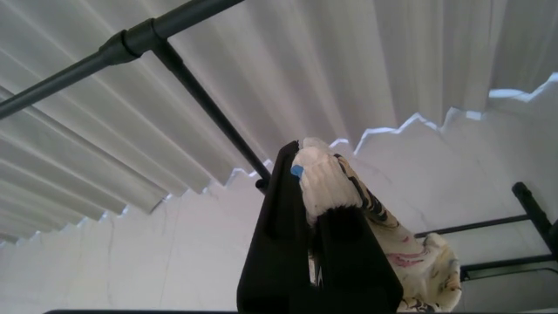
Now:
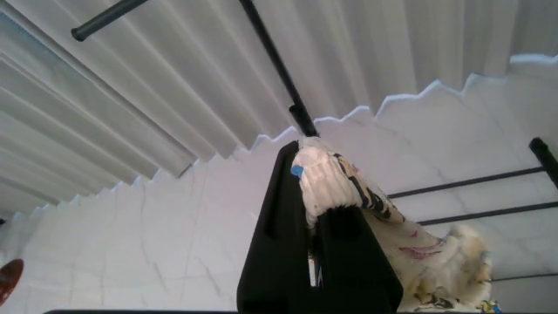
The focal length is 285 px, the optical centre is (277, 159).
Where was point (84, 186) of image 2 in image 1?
[45, 222]
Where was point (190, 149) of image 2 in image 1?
[160, 185]
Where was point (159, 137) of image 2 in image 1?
[126, 173]
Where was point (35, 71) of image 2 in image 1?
out of view
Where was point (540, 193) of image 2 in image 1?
[526, 244]
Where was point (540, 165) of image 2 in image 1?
[524, 213]
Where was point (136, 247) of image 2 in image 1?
[101, 294]
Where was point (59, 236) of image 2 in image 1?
[16, 280]
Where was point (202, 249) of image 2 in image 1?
[173, 299]
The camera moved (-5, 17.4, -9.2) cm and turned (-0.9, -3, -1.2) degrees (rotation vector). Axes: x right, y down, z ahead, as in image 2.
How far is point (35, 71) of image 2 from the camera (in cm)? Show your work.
Same point in image 1: out of view, so can't triangulate
Depth by eye ≈ 133.4 cm
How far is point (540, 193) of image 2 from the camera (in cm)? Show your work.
Same point in image 1: (526, 244)
Lens distortion: small
Corrected for the turn = (526, 244) rotated by (0.9, 3, 1.2) degrees = (550, 249)
Disparity in y = 249 - 193 = 56 px
Pixels from centre = 249 - 159 = 90 px
Depth = (focal length · move down - pixels from centre · move ahead) / disparity = (285 · 17.4 - 90 · (-9.2)) / 56 = (4959 - (-828)) / 56 = 5787 / 56 = 103.3 cm
